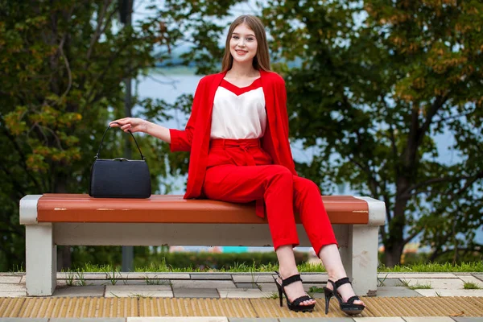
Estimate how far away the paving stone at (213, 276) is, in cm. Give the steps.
Opposite edges: (189, 276), (232, 276)
Actual size ≈ 27.2 cm
Apparent size = 232 − 189 = 43 px
Focal length ≈ 800 px
Distance from the camera = focal length × actual size / apparent size = 800 × 27.2 / 43 = 506.0 cm
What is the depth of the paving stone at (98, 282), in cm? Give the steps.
Opposite edges: (85, 282), (111, 282)
Actual size ≈ 15.4 cm
Apparent size = 111 − 85 = 26 px
Distance from the camera = focal length × actual size / apparent size = 800 × 15.4 / 26 = 473.8 cm
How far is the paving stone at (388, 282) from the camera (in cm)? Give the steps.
Opposite edges: (377, 282), (402, 282)
Actual size ≈ 15.5 cm
Apparent size = 402 − 377 = 25 px
Distance from the camera = focal length × actual size / apparent size = 800 × 15.5 / 25 = 496.0 cm
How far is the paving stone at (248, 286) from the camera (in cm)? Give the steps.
Opposite edges: (235, 286), (259, 286)
Actual size ≈ 14.1 cm
Apparent size = 259 − 235 = 24 px
Distance from the camera = focal length × actual size / apparent size = 800 × 14.1 / 24 = 470.0 cm
